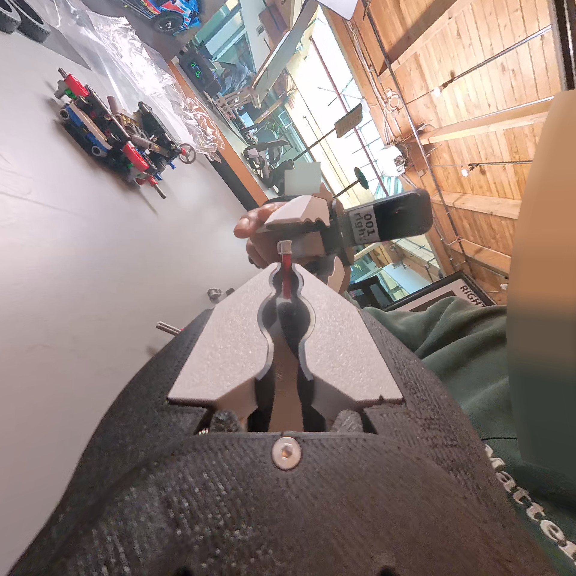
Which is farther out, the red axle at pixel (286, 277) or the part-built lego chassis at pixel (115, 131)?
The part-built lego chassis
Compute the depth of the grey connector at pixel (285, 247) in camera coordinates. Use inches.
5.4 in
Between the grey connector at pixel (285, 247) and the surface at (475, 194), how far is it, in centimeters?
551.4 cm
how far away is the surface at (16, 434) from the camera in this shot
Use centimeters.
8.6 cm
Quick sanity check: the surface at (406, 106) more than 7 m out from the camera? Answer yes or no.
No
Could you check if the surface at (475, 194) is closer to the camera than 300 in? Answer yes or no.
Yes
